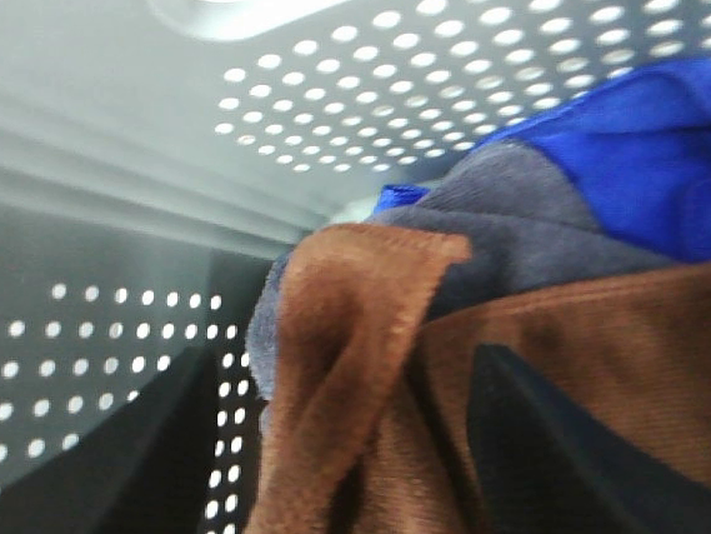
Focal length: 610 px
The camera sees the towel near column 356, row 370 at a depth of 13.1cm.
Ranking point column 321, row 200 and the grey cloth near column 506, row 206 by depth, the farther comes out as point column 321, row 200.
